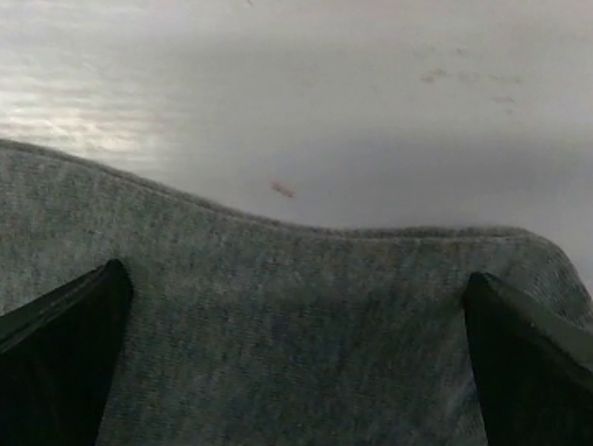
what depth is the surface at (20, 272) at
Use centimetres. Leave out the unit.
14.9
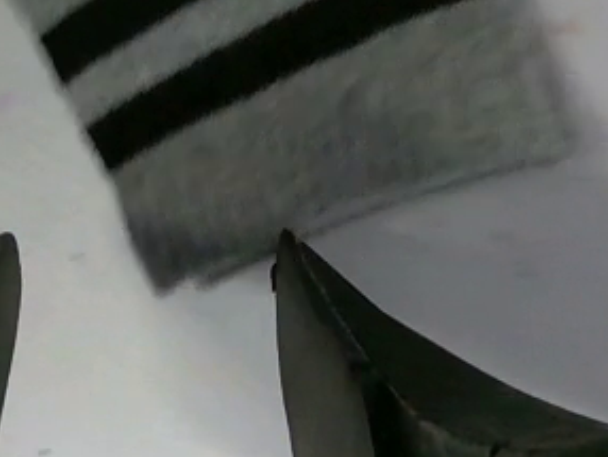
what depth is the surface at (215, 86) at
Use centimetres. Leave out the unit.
15.2
